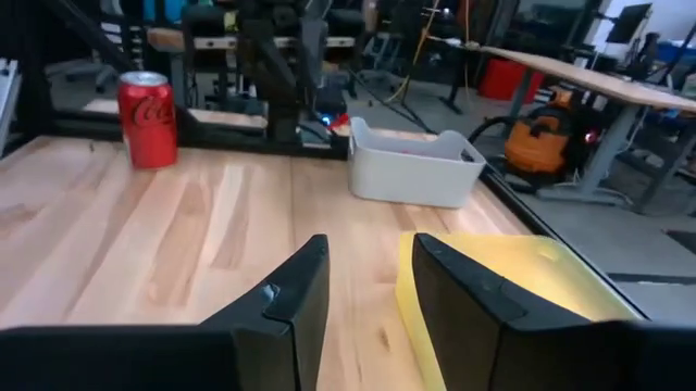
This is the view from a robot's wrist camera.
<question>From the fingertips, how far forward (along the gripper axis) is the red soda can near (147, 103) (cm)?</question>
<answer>Close to 35.4 cm.</answer>
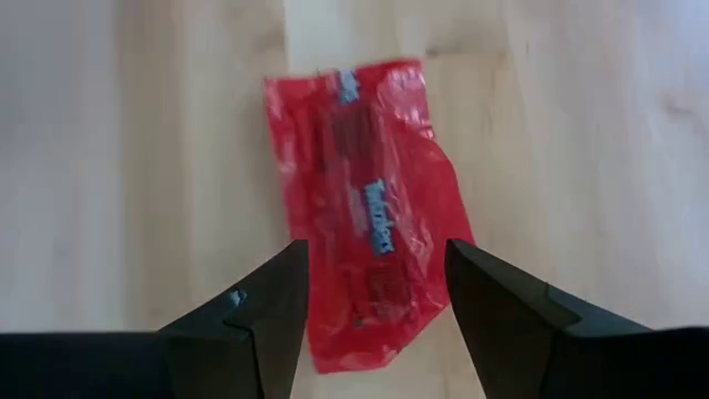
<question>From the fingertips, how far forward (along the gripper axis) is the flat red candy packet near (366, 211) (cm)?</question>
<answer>Close to 2.3 cm.</answer>
